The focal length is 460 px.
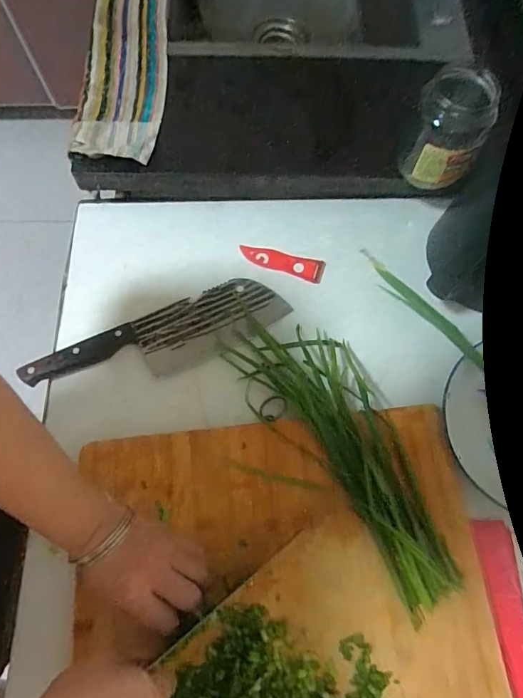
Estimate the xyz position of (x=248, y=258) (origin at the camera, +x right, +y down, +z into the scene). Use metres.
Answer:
(-0.016, -0.112, 0.569)

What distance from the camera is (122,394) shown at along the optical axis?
1.672 ft

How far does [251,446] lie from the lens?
0.467 metres

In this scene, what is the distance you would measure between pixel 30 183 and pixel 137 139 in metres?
1.142

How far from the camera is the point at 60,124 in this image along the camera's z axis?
1.528m

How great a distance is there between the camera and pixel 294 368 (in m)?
0.511

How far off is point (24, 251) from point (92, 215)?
3.197ft

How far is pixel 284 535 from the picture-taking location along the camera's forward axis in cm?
44.3

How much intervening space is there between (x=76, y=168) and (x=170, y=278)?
0.547 feet

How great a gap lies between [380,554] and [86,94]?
612 mm

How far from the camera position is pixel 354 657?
408 mm

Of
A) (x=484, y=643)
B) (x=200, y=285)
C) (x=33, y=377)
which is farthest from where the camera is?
(x=200, y=285)

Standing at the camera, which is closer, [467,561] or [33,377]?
[467,561]

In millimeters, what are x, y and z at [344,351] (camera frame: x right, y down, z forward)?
(94, 3, 526)

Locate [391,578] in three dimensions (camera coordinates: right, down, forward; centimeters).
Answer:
(11.9, 20.9, 42.7)

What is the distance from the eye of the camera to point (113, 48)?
0.593 m

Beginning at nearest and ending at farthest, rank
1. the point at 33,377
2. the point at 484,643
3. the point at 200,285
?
1. the point at 484,643
2. the point at 33,377
3. the point at 200,285

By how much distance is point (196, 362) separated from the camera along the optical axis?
1.708 feet

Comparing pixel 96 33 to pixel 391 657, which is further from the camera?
pixel 96 33

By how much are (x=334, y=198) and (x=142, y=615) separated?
498 millimetres

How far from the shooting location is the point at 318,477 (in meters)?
0.458

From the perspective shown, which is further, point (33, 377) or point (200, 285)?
point (200, 285)

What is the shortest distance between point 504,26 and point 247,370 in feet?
1.548
